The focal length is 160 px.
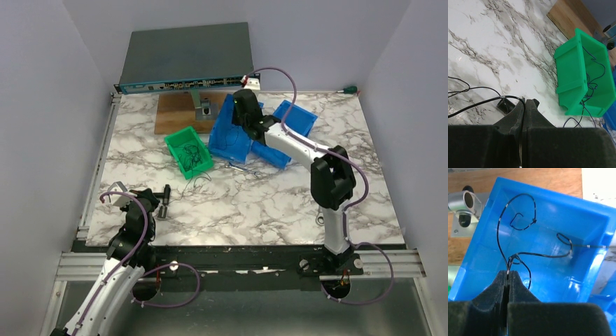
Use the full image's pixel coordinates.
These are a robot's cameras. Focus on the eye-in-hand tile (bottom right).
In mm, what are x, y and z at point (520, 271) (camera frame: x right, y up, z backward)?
(-21, -36, -285)

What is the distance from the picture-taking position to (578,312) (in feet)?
0.110

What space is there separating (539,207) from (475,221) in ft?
0.508

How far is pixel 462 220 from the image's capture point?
277mm

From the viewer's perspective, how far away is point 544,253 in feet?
0.936

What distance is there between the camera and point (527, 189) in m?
0.188

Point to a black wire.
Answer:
(497, 229)

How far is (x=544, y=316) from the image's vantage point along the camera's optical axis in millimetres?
33

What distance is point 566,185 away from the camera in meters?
0.324

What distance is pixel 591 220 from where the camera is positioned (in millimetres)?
189

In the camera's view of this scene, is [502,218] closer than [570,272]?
Yes

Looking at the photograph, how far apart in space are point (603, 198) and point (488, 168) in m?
0.254

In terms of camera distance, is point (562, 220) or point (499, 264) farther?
point (499, 264)

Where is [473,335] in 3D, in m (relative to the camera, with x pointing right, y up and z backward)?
(-0.014, -0.020, -0.037)

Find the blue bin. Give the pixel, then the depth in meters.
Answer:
(476, 253), 0.194 meters

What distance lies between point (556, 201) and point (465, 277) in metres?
0.140

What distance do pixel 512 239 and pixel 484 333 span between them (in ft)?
0.821

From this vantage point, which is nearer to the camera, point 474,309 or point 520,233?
point 474,309

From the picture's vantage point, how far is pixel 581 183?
12.73 inches
